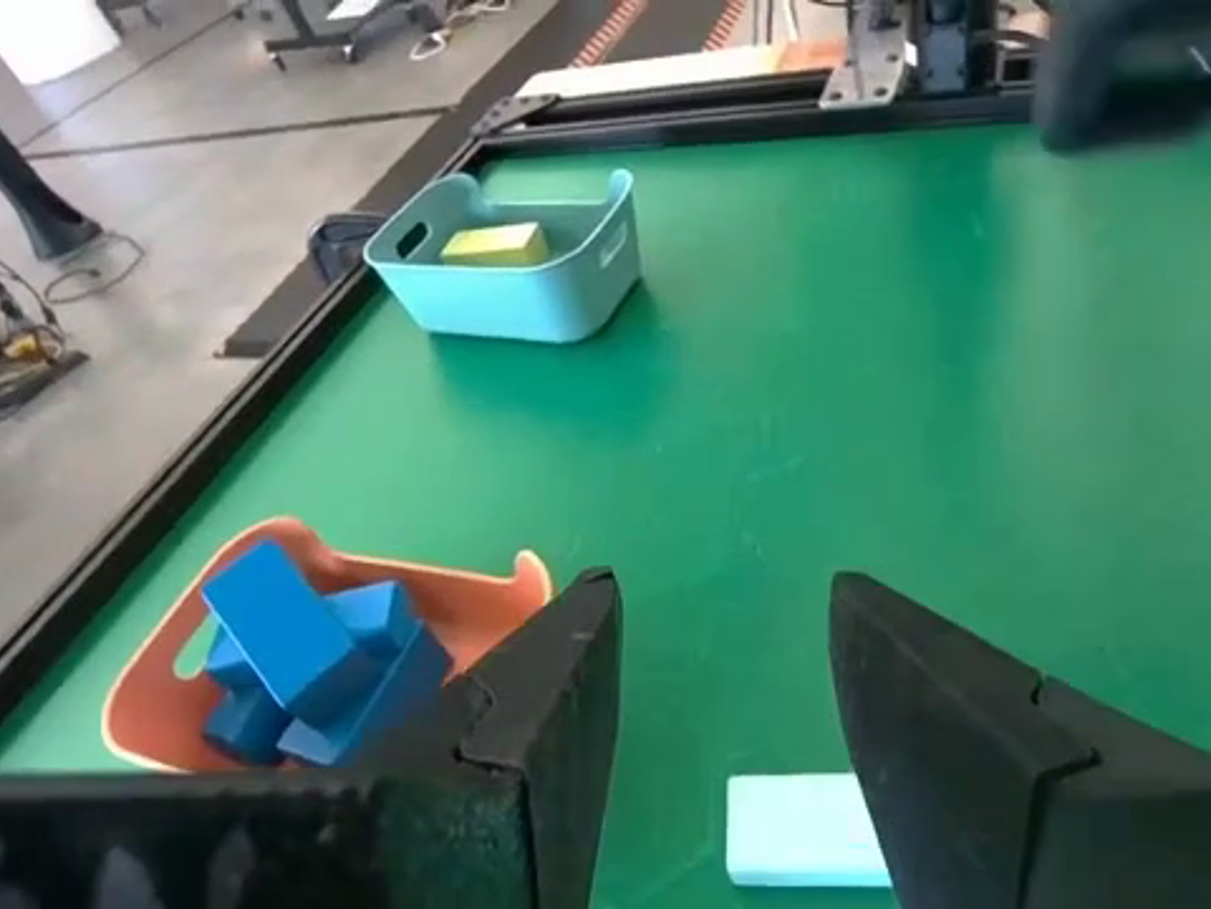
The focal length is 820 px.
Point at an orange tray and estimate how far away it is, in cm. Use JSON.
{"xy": [475, 607], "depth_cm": 32.2}
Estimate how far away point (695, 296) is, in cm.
47.2
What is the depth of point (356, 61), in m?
3.927
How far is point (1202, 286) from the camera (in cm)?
37.8
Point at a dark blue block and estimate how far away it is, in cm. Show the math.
Location: (329, 743)
Opposite edges: (298, 759), (443, 649)
Apparent size = sqrt((443 - 298)^2 + (759 - 649)^2) = 182 px
True size ≈ 6.3 cm
Depth = focal length * true size / apparent size = 820 * 6.3 / 182 = 28.4 cm
